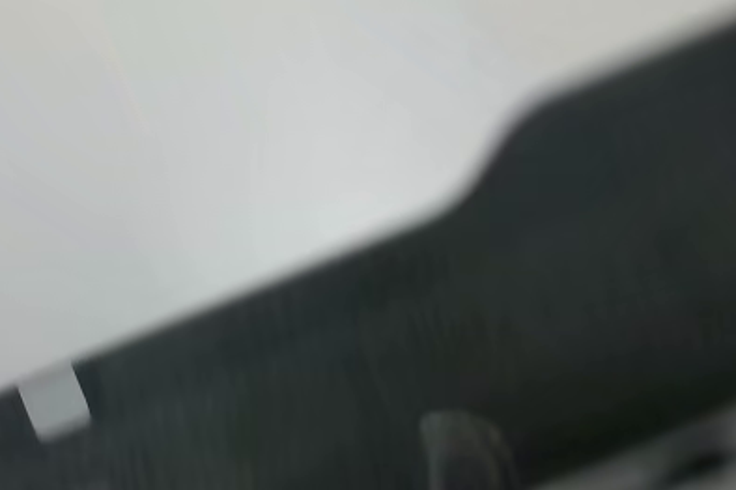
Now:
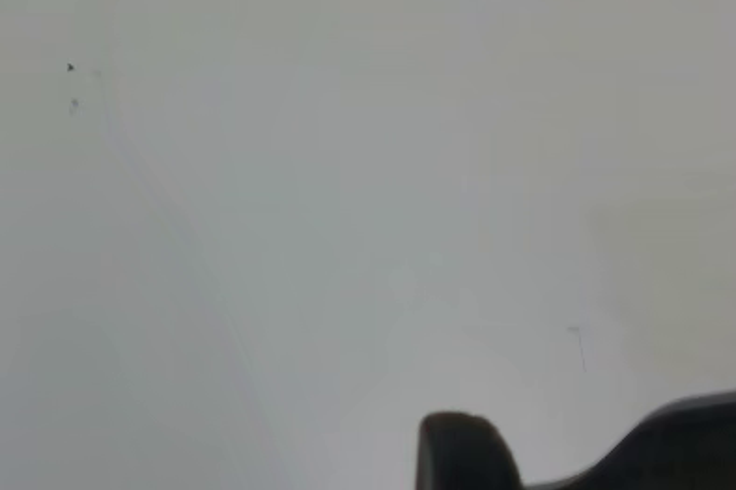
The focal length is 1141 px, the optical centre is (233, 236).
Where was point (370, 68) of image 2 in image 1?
out of view
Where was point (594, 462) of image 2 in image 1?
[461, 183]
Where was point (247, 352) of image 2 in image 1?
[81, 148]
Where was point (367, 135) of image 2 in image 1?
out of view
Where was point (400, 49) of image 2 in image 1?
out of view
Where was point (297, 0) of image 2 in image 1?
out of view
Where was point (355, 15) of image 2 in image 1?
out of view
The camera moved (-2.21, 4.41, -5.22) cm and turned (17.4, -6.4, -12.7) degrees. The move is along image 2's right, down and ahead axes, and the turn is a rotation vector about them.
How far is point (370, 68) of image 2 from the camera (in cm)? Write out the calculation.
Match in image 1: out of view, so can't triangulate
Depth by eye ~ 55.8 cm
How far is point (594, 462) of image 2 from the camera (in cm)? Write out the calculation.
Match in image 1: (461, 183)
Lens distortion: small
With the camera's turn undone = (461, 183) rotated by (-17.4, 6.4, 12.7) degrees = (576, 609)
Parallax in y = 609 - 462 = 147 px
Pixels from centre = 609 - 236 = 373 px
Depth = (focal length * move down - pixels from centre * move ahead) / parallax = (1141 * 4.41 - 373 * (-5.22)) / 147 = (5031.81 - (-1947.06)) / 147 = 6978.87 / 147 = 47.5 cm
